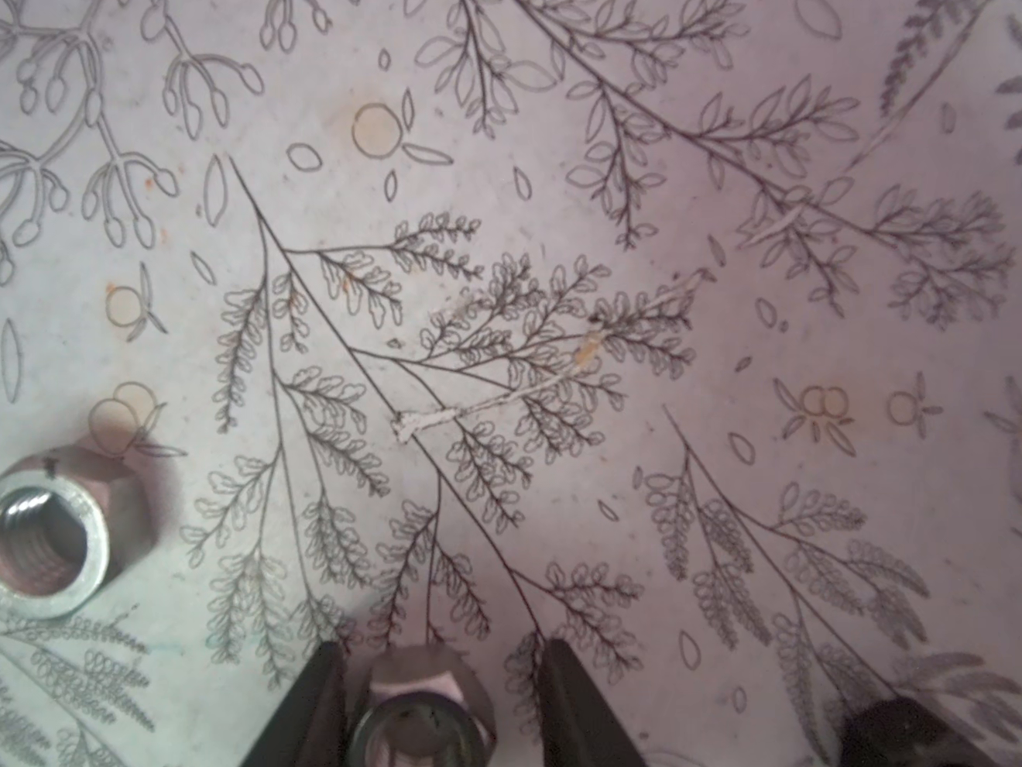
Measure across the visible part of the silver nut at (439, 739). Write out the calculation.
Real size ~ 2.4 cm
Opposite edges: (355, 721), (492, 751)
Size in the image = sqrt((492 - 355)**2 + (751 - 721)**2) = 140 px
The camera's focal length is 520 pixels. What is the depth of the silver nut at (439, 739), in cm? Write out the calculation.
Distance = focal length * real size / size in the image = 520 * 2.4 / 140 = 8.9 cm
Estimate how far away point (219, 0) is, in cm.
9.4
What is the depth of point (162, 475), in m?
0.10
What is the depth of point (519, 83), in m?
0.10
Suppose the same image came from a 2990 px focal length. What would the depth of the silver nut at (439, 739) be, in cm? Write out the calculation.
Distance = focal length * real size / size in the image = 2990 * 2.4 / 140 = 51.3 cm
